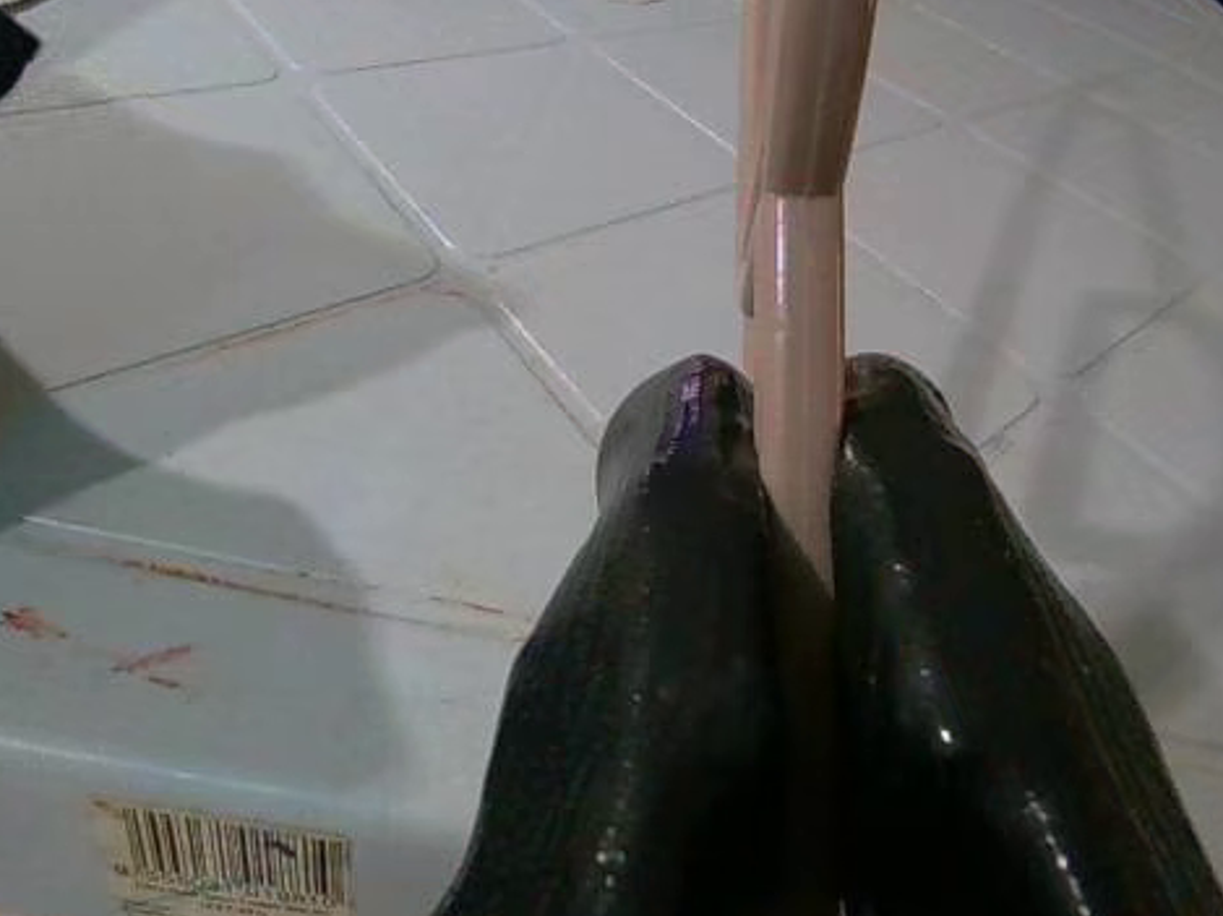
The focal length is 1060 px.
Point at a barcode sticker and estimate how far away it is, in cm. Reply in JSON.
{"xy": [222, 857], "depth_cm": 13.5}
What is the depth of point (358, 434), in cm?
18.7
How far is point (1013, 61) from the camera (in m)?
0.496
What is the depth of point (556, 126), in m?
0.310
